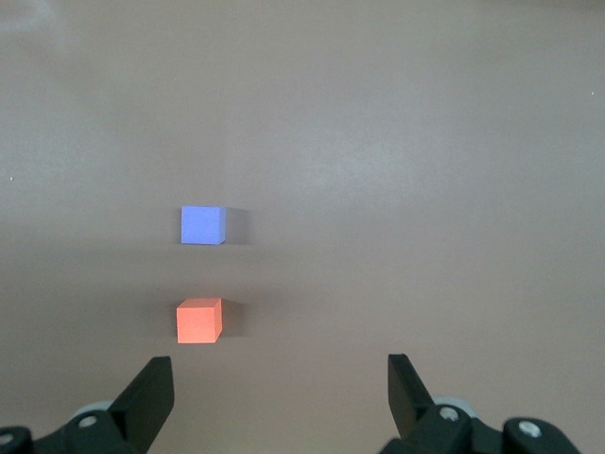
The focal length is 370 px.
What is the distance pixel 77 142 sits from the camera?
2.069ft

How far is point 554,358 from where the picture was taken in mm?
679

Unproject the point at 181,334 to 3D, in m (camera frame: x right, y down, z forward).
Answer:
(-0.203, 0.175, 0.602)

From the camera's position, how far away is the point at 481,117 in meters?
0.638

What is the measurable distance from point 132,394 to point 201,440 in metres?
0.679

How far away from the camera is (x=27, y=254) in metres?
0.647

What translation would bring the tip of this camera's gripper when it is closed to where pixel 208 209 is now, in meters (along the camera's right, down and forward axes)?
(-0.142, -0.090, 0.417)

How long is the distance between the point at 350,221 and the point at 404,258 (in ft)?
0.389

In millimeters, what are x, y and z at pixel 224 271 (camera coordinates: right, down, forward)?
(-144, 78, 656)

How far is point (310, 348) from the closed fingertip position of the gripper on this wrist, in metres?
0.533

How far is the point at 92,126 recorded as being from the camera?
2.063 feet

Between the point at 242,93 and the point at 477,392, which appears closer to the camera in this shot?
the point at 242,93

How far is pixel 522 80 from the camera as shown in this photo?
0.633m

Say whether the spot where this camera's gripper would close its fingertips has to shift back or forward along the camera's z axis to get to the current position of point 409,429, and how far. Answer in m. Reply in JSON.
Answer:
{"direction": "back", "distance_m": 0.045}

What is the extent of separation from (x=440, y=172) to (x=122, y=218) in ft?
1.862

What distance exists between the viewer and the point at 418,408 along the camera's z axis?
0.372ft

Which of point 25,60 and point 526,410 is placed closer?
point 25,60

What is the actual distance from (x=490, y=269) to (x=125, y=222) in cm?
66.1

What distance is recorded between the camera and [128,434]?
0.115 metres

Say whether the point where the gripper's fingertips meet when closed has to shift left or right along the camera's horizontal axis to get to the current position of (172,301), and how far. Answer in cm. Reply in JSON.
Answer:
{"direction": "left", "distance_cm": 22.8}

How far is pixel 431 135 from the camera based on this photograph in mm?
639

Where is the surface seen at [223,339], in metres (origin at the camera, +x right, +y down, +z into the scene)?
(-0.148, 0.202, 0.667)

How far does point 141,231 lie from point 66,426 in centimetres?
59.0

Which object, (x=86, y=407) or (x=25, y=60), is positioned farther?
(x=86, y=407)

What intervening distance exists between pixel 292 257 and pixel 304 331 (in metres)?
0.138
